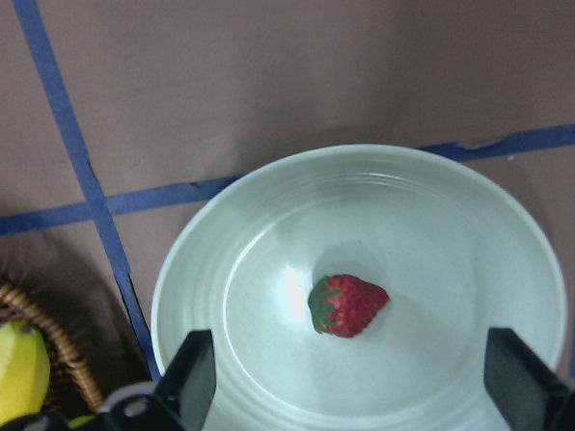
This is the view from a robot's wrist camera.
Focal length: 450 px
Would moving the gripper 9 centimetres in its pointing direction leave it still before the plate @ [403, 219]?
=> no
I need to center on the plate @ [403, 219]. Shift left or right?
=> right
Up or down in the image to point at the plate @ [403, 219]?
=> up
